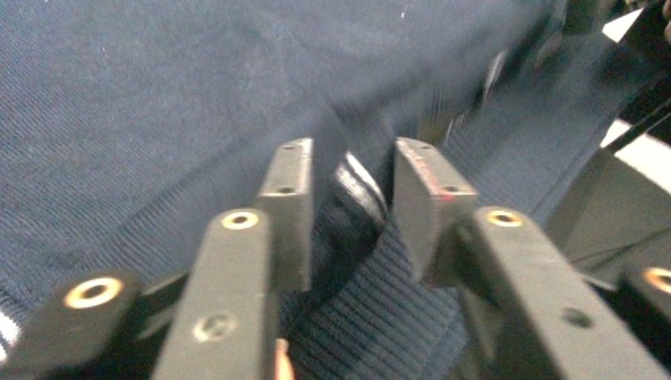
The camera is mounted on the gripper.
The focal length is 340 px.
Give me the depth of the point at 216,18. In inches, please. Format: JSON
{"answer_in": 8}
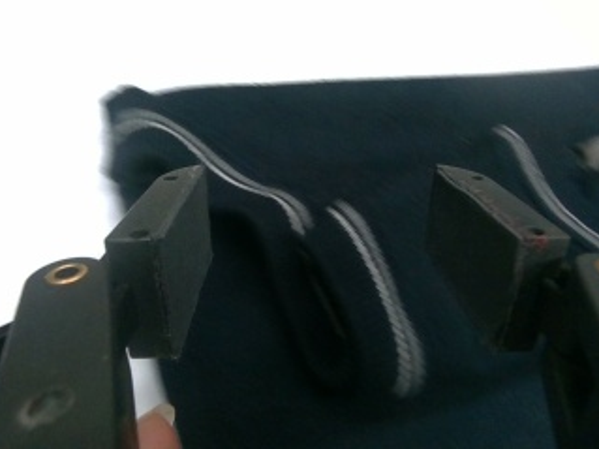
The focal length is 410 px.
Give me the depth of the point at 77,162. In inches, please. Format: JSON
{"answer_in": 7}
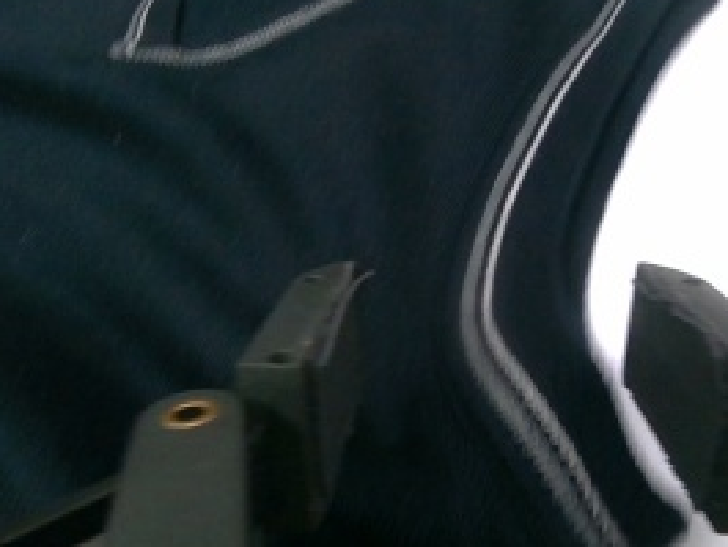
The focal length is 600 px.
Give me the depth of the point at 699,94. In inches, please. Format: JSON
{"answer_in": 7}
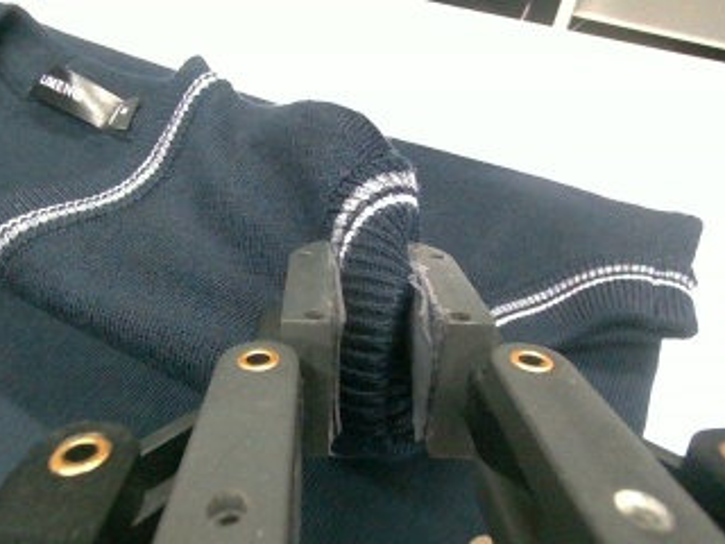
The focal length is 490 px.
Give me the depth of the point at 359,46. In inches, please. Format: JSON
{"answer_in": 14}
